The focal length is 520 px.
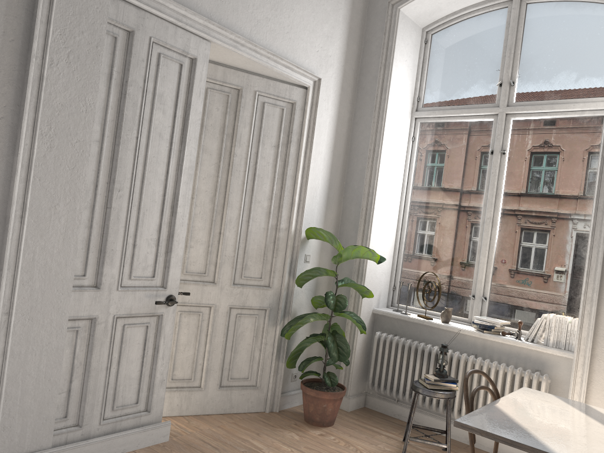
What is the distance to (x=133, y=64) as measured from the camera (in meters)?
3.24

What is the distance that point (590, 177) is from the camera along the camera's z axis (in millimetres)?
4175

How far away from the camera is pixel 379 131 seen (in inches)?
191

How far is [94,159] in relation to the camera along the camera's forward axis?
3119 mm

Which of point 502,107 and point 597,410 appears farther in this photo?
point 502,107

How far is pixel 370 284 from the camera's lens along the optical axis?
4897 millimetres

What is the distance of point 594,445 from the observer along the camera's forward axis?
2.38 meters

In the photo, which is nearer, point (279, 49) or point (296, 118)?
point (279, 49)

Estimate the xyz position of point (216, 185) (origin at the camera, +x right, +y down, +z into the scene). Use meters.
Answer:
(-0.69, -0.37, 4.21)

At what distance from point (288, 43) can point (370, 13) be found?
123cm

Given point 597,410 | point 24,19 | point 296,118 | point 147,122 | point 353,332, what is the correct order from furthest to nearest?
point 353,332 → point 296,118 → point 147,122 → point 597,410 → point 24,19

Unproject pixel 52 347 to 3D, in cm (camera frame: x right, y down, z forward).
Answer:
(-143, 67, 300)

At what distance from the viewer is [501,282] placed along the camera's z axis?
4.54 metres

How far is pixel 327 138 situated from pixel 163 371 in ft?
8.07

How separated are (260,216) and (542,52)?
9.19 ft

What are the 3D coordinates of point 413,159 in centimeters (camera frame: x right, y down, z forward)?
(110, -70, 515)

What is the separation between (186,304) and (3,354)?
150 centimetres

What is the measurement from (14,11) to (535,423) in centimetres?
335

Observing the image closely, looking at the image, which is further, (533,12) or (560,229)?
(533,12)

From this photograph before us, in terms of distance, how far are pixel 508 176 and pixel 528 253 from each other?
696 millimetres

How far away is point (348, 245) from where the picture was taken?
16.3ft

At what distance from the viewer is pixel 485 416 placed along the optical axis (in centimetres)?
260

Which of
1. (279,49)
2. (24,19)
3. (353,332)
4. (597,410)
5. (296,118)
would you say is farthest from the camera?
(353,332)
